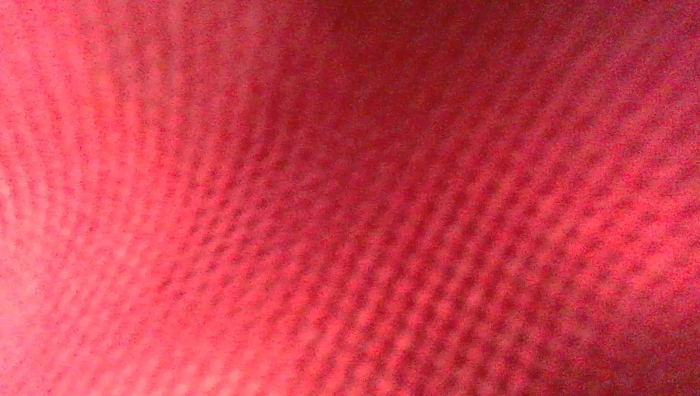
In this image, the depth of pixel column 163, row 294 is roughly 22 millimetres.
In this image, the depth of pixel column 144, row 232 is roughly 23 millimetres.
In this image, the depth of pixel column 148, row 223 is roughly 23 millimetres.
The segment joining pixel column 148, row 223 and pixel column 163, row 294 has a length of 5 millimetres.
